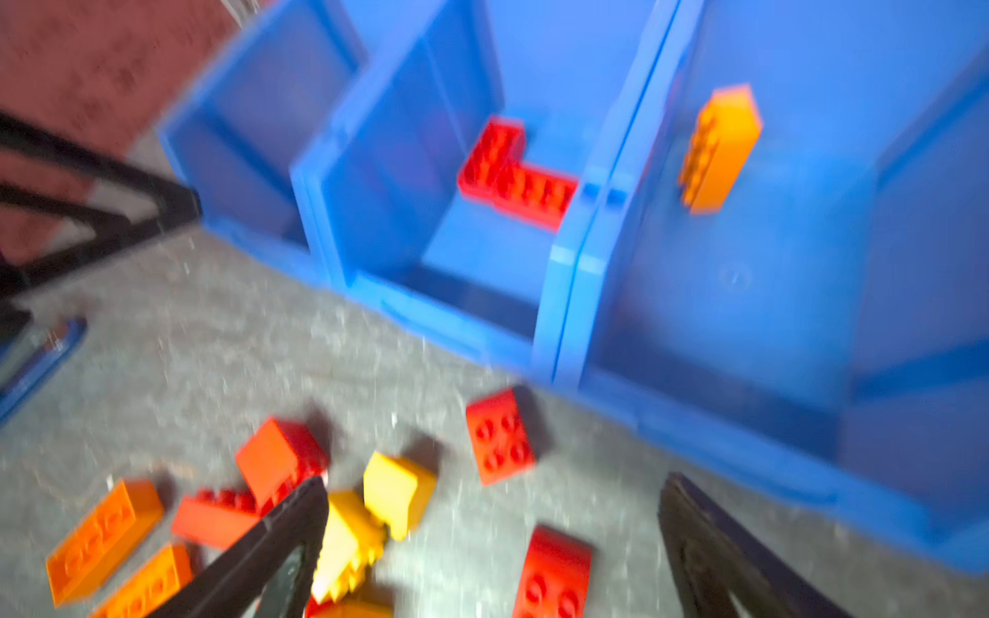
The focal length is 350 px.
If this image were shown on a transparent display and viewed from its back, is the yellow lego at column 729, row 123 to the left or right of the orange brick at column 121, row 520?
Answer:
left
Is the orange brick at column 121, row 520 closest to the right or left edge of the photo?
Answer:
left
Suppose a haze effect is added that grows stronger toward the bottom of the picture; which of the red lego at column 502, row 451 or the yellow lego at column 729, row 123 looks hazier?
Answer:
the red lego
